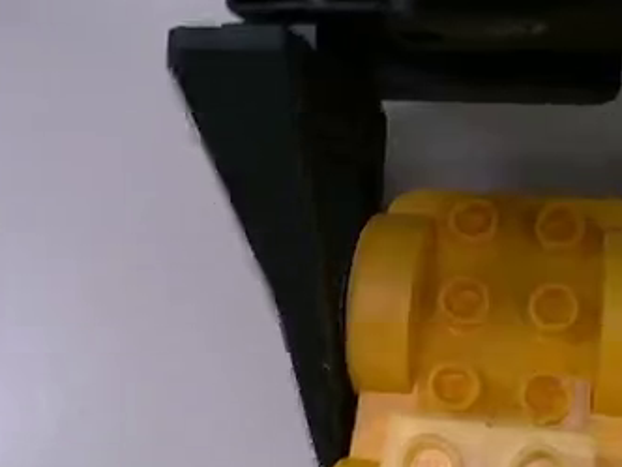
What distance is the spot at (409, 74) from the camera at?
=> 14.5 centimeters
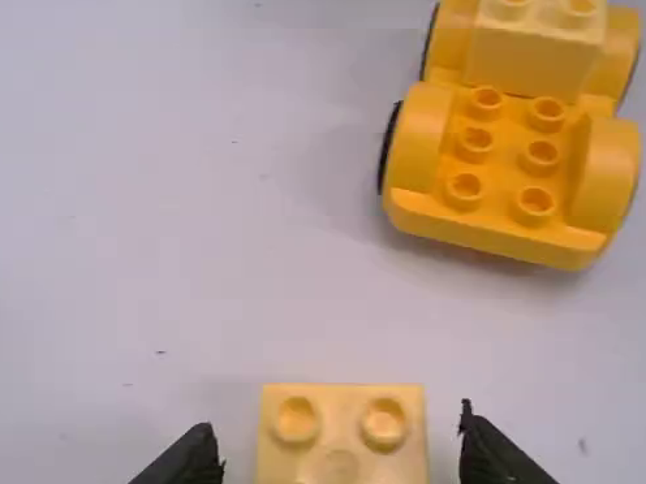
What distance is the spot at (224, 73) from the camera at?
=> 18.5 centimeters
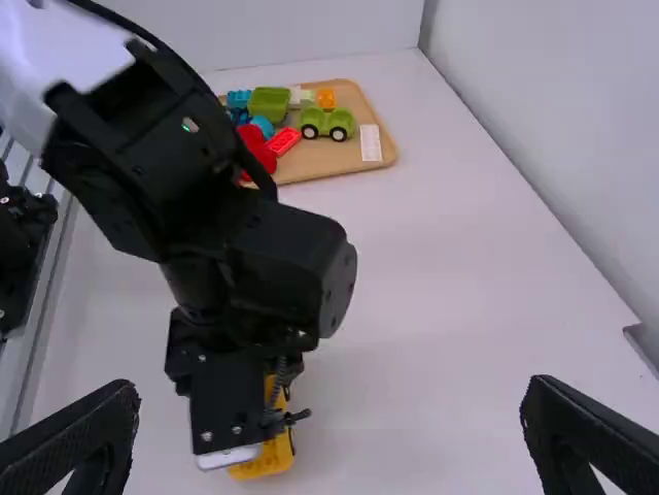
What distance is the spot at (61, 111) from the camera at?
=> 16.2 centimeters
